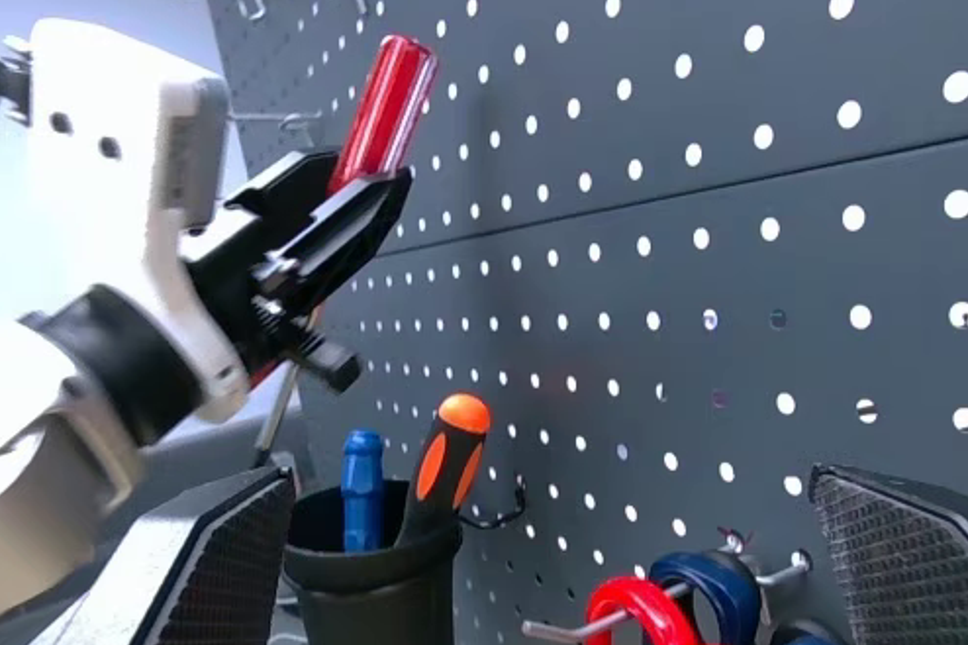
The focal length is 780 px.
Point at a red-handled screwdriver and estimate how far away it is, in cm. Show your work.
Location: (449, 459)
Opposite edges: (417, 463), (470, 483)
Span in the image = sqrt((470 - 417)^2 + (483 - 463)^2) = 57 px
Actual span: about 2.3 cm
Depth = focal length * actual span / span in the image = 780 * 2.3 / 57 = 31.5 cm
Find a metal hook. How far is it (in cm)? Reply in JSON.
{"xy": [510, 516], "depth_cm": 35.4}
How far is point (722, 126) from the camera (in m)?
0.205
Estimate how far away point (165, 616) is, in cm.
6.8
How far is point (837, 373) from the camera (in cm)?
19.3
